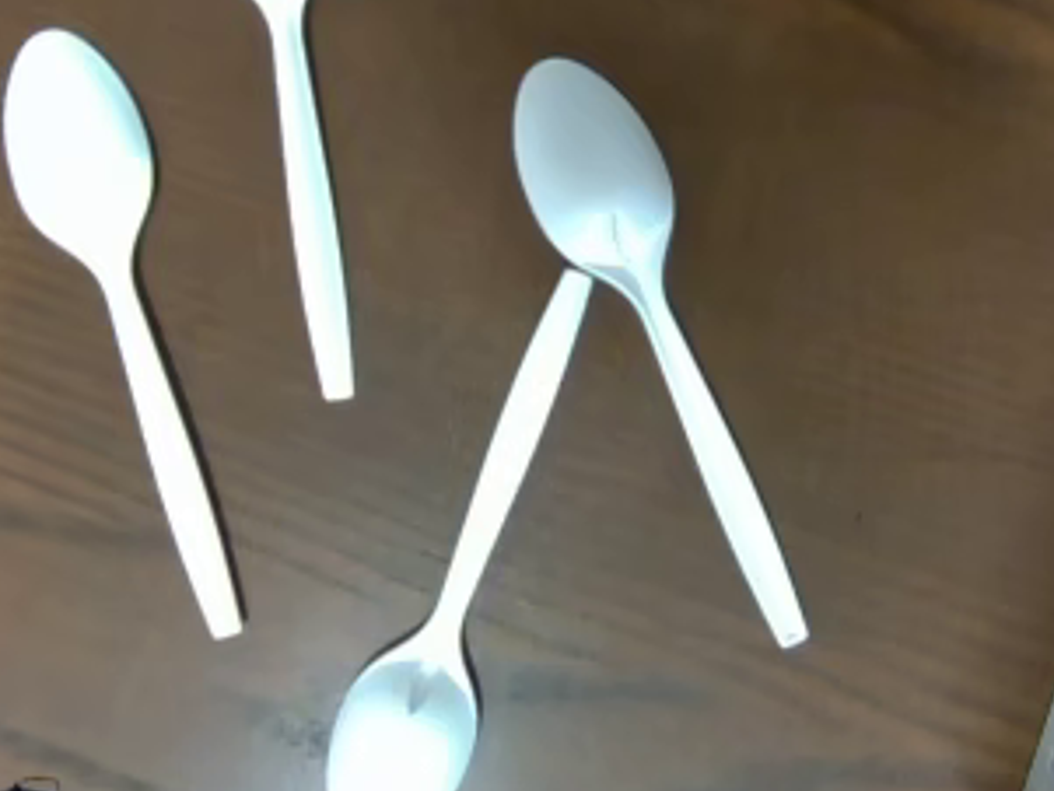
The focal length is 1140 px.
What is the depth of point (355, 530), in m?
0.306
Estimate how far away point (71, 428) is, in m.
0.304
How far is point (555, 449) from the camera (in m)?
0.305
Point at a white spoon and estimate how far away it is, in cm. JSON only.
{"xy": [82, 166], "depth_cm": 29.8}
